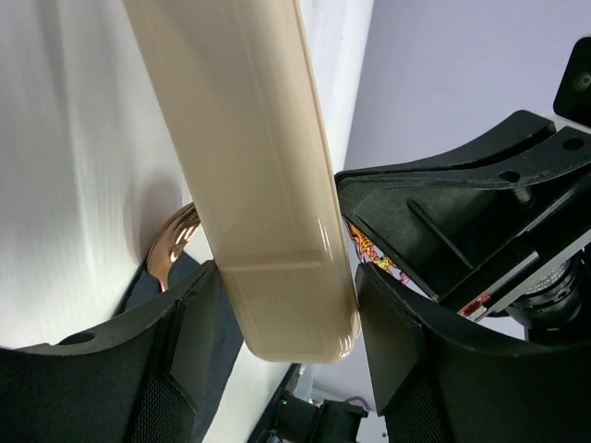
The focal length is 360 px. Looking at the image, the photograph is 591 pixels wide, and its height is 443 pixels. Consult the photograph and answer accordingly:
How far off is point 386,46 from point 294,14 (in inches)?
23.86

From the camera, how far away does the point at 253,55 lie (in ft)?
0.31

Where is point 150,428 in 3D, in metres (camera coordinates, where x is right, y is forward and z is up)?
(-0.031, 0.077, -0.044)

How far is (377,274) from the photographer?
0.12 metres

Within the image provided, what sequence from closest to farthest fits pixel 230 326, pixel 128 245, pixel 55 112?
1. pixel 55 112
2. pixel 128 245
3. pixel 230 326

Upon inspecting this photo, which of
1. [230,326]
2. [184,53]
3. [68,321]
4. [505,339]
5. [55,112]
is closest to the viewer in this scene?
[505,339]

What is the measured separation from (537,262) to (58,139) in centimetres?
20.7

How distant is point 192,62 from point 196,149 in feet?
0.08

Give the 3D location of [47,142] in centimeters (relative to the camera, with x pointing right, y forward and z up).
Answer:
(-8.7, 12.5, 2.8)

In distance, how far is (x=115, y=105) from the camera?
0.15 meters

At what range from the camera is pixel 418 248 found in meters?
0.17

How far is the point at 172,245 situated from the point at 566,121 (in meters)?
0.22

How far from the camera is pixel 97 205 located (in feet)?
0.50

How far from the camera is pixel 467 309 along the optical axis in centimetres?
17.1

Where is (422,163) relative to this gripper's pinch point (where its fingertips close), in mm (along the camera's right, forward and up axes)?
(61, 17, 46)

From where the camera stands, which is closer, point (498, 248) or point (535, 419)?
point (535, 419)

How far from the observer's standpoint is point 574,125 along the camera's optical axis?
0.20m

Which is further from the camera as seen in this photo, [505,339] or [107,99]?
[107,99]

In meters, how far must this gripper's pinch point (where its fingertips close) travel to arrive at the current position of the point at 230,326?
0.20

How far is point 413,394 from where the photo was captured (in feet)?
0.27

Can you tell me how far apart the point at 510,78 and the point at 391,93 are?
186 mm

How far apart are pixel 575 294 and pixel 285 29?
0.23m

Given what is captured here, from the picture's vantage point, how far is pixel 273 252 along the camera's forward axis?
12.1 centimetres

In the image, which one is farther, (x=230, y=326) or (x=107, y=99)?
(x=230, y=326)

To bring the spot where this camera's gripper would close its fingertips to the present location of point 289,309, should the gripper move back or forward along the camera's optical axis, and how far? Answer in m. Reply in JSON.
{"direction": "back", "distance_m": 0.020}

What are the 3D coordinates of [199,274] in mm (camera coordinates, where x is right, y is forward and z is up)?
(-33, 125, -18)

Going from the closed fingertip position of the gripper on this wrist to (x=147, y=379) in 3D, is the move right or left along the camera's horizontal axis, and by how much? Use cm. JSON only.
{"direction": "left", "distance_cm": 2.7}
